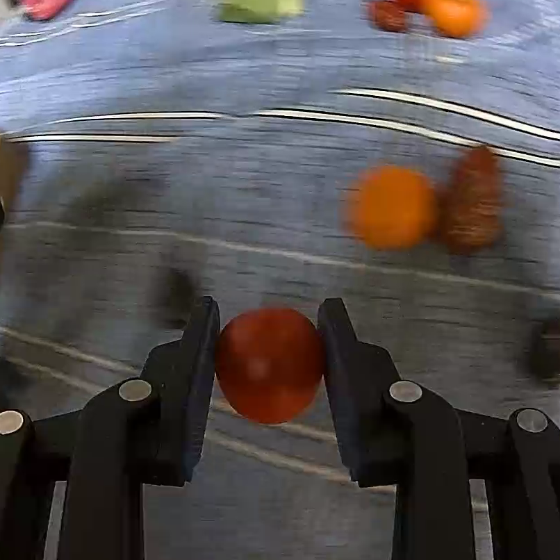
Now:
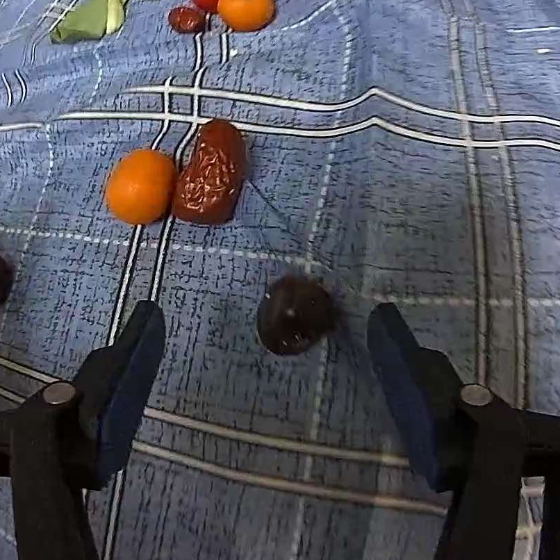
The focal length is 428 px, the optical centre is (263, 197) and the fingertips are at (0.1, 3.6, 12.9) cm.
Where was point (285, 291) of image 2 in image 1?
out of view
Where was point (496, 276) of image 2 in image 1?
out of view
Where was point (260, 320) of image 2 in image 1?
[536, 359]
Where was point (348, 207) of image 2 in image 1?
out of view
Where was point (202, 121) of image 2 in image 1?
[436, 136]
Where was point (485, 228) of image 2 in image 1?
out of view
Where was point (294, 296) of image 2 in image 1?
out of view
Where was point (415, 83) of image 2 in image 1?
out of view
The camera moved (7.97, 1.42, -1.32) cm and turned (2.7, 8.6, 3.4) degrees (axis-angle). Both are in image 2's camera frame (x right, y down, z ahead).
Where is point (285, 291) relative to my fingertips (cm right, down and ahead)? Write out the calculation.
In image 1: out of view, so can't triangulate
Estimated depth: about 13.8 cm
Right of the camera = (x - centre x) * depth / focal length = (285 - 263) * 13.8 / 428 = 0.7 cm
Down from the camera = (y - centre y) * depth / focal length = (291 - 197) * 13.8 / 428 = 3.0 cm
From the fingertips = (right, down, depth) - fingertips = (0.7, 3.0, 13.8) - (0.1, 3.6, 12.9) = (0.6, -0.6, 0.9) cm
Between the fingers? maybe
